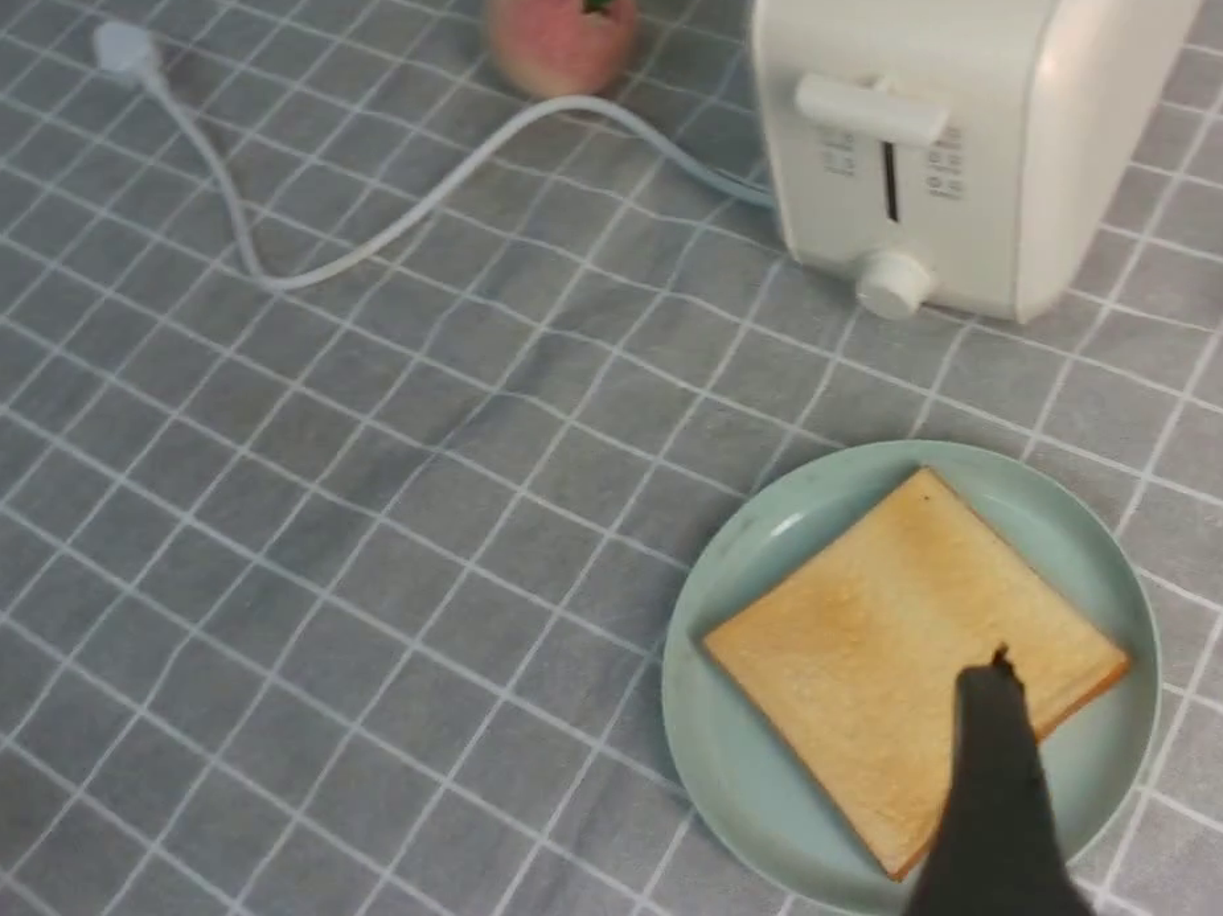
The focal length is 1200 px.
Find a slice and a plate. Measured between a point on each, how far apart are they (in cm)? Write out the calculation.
Slice: pixel (845, 653), depth ≈ 44.5 cm
Plate: pixel (763, 805), depth ≈ 44.8 cm
Gap across the image ≈ 6.5 cm
Depth gap = 44.8 - 44.5 = 0.3 cm
Straight-line distance = √(gap across the image² + depth gap²) = √(6.5² + 0.3²) = 6.5 cm
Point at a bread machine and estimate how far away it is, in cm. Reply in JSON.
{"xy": [956, 81], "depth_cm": 40.7}
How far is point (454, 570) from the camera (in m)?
0.525
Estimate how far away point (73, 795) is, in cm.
50.6
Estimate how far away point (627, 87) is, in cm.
65.0
